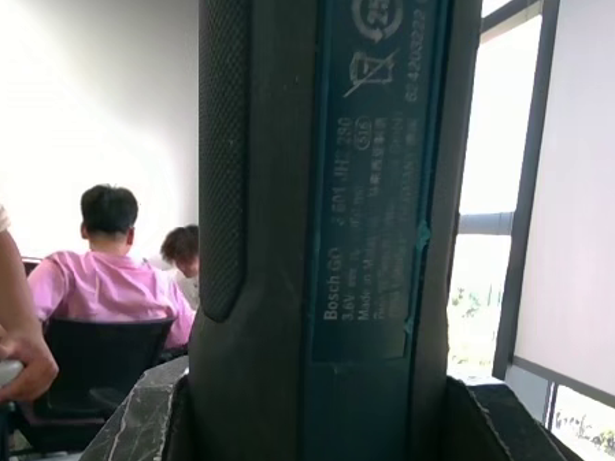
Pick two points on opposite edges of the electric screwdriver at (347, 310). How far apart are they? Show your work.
Actual span ≈ 3.2 cm
Opposite edges: (202, 306), (444, 313)
Span in pixels = √((444 − 202)² + (313 − 306)²) = 242 px
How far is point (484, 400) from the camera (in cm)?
7.2
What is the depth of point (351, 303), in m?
0.065
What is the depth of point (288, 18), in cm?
5.8
